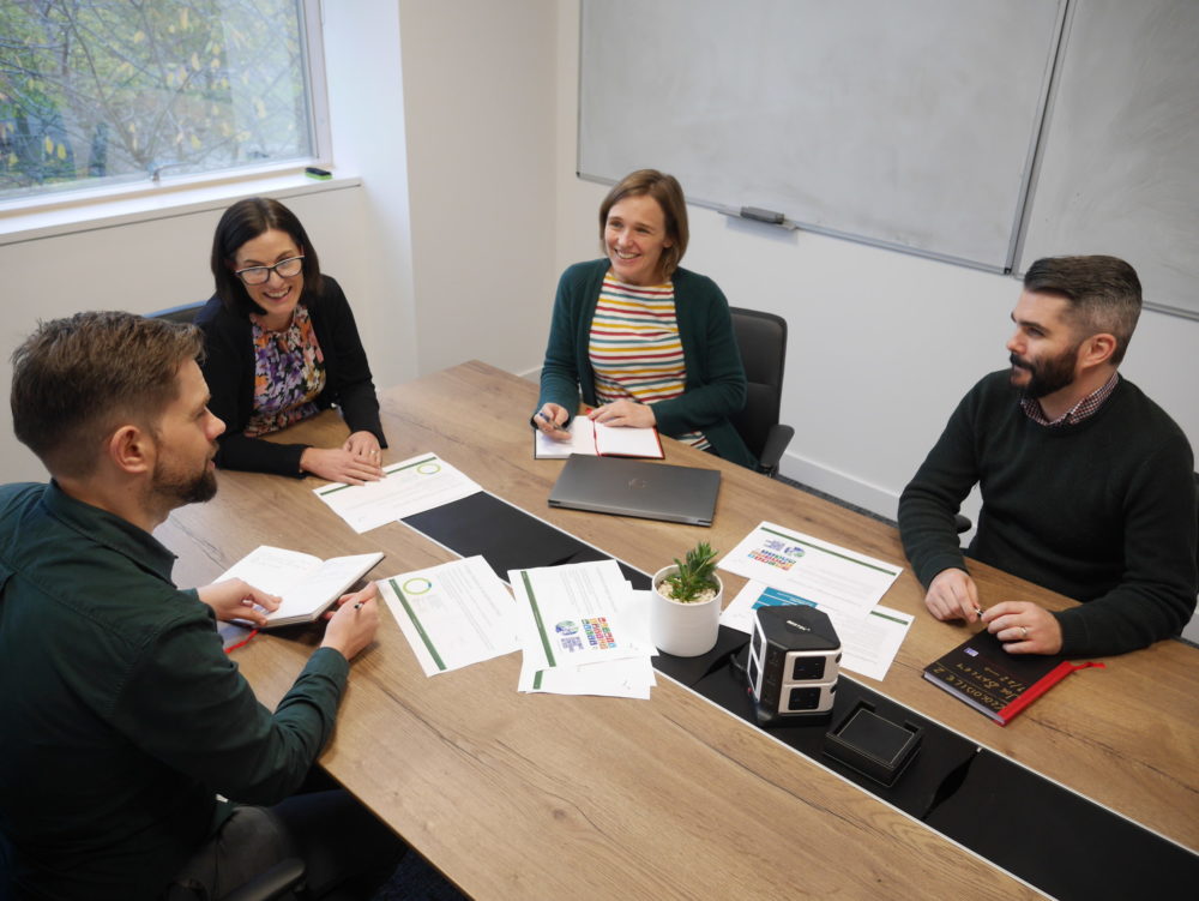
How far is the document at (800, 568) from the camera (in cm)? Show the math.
Opposite edges: (735, 545), (883, 597)
Physical size ≈ 30.3 cm
Size in the image = √((883 − 735)² + (597 − 545)²) = 157 px
Focal length ≈ 970 px
Depth = focal length × physical size ÷ size in the image = 970 × 30.3 ÷ 157 = 187.2 cm
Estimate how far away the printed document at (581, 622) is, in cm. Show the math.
Opposite edges: (520, 635), (644, 621)
Physical size ≈ 22.3 cm
Size in the image = √((644 − 520)² + (635 − 621)²) = 125 px
Depth = focal length × physical size ÷ size in the image = 970 × 22.3 ÷ 125 = 173.0 cm
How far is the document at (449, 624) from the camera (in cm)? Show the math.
Opposite edges: (400, 630), (511, 596)
Physical size ≈ 20.6 cm
Size in the image = √((511 − 400)² + (630 − 596)²) = 116 px
Depth = focal length × physical size ÷ size in the image = 970 × 20.6 ÷ 116 = 172.3 cm
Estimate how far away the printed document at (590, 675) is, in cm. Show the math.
Opposite edges: (523, 653), (654, 653)
Physical size ≈ 22.5 cm
Size in the image = 654 − 523 = 131 px
Depth = focal length × physical size ÷ size in the image = 970 × 22.5 ÷ 131 = 166.6 cm
